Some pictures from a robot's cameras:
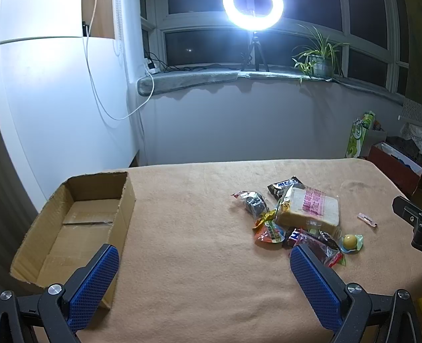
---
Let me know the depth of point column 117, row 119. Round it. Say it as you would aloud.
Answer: seventy centimetres
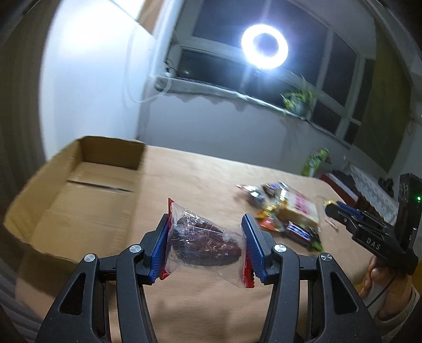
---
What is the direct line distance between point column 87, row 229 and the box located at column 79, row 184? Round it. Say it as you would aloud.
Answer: eleven centimetres
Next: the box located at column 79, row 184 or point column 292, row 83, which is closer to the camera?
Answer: the box located at column 79, row 184
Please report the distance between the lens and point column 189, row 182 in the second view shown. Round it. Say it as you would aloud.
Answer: thirty-five centimetres
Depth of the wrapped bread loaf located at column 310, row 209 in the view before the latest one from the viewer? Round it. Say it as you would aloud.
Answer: thirty-one centimetres
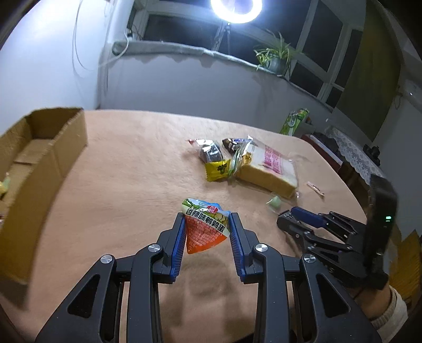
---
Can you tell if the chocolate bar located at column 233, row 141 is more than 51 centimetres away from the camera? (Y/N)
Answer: N
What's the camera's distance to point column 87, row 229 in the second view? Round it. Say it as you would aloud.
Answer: eighteen centimetres
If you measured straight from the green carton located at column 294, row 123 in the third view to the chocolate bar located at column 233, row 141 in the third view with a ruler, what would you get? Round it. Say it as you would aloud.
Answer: eighty-four centimetres
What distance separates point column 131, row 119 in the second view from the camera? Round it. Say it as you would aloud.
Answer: sixty-two centimetres
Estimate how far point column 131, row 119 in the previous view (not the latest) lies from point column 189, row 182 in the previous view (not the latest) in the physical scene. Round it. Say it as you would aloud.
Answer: forty-seven centimetres
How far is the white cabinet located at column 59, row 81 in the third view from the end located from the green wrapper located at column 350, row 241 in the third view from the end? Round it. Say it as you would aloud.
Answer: sixty-seven centimetres
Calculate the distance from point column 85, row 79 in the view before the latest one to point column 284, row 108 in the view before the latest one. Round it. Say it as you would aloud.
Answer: ninety-five centimetres
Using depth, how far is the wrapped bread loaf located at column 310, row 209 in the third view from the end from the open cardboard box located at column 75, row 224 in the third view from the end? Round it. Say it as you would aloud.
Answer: forty-four centimetres
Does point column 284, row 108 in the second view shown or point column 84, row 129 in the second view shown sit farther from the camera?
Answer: point column 284, row 108 in the second view shown
